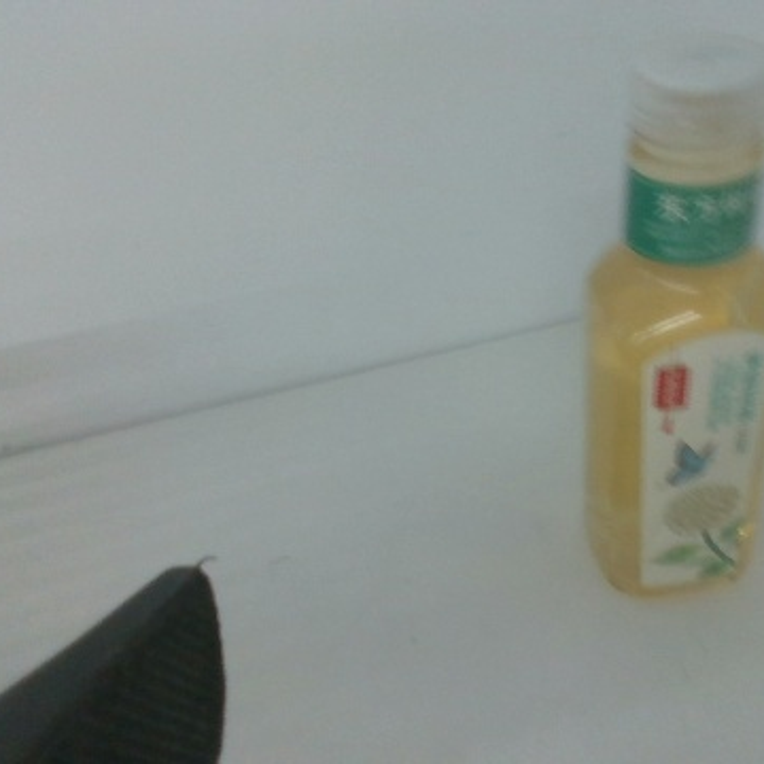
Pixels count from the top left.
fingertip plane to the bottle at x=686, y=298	19 cm
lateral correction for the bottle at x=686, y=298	Right
